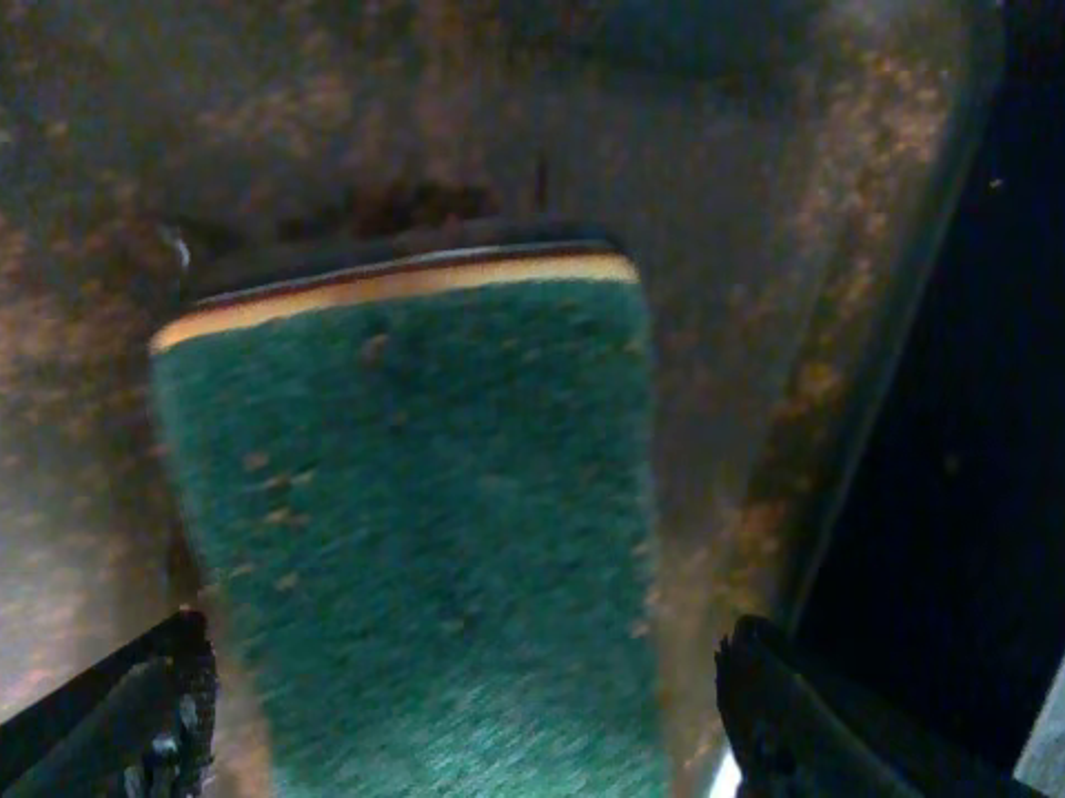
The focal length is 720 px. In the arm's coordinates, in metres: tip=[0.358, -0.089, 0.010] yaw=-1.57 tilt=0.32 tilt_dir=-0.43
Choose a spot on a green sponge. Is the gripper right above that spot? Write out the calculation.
Green sponge: pixel (407, 408)
Going straight down, the gripper lands at: (463, 654)
Offset right in the image ~ -0.008 m
Offset up in the image ~ 0.035 m
Image right, in the arm's axes = (cos(yaw), sin(yaw)) = (cos(-1.57), sin(-1.57)) = (0.001, -1.000)
Image up, in the arm's axes = (-sin(yaw), cos(yaw)) = (1.000, 0.001)
Move = offset right * image right + offset up * image up = -0.008 * (0.001, -1.000) + 0.035 * (1.000, 0.001) = (0.035, 0.008) m
Target = tip + move = (0.358, -0.089) + (0.035, 0.008) = (0.393, -0.081) m
Length of the move = sqrt(0.035**2 + 0.008**2) = 0.036 m
Lined up (within 0.02 m)? 0.036 >= 0.02, so no
